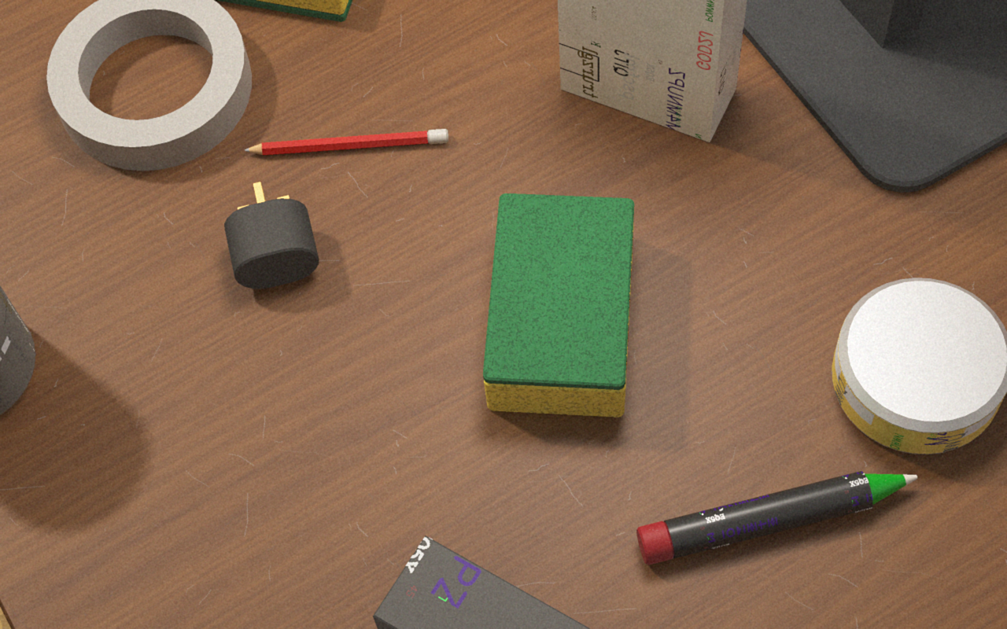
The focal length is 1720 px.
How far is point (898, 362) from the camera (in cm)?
83.8
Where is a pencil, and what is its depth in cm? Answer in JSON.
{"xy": [351, 142], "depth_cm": 94.8}
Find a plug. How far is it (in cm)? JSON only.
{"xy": [271, 242], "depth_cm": 88.9}
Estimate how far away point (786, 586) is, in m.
0.825
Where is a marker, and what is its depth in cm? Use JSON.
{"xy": [765, 515], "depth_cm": 82.3}
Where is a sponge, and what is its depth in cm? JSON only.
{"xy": [559, 305], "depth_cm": 85.8}
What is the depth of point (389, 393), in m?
0.883
